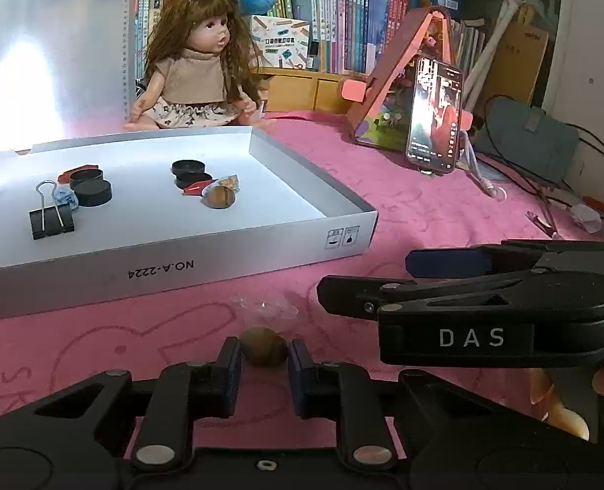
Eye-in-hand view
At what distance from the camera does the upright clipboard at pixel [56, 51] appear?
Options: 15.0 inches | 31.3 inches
15.0 inches
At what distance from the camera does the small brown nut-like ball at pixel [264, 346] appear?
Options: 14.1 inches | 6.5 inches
6.5 inches
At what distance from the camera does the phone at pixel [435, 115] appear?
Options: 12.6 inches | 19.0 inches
19.0 inches
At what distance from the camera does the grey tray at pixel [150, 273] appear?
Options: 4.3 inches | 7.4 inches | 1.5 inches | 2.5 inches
7.4 inches
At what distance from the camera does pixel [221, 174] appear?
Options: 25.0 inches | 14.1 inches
14.1 inches
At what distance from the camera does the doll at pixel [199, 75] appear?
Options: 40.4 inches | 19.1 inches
19.1 inches
